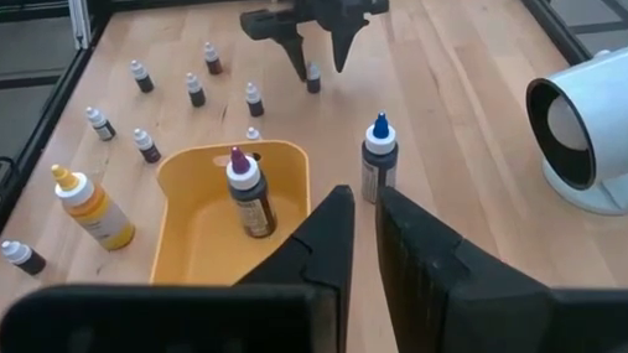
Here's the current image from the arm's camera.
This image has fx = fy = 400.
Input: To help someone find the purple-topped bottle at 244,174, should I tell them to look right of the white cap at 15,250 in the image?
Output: yes
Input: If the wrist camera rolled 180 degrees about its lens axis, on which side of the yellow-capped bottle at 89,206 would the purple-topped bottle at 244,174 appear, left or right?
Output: left
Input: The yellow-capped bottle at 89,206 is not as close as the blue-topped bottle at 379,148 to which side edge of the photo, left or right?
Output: right
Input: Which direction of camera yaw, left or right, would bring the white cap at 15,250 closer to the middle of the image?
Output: left
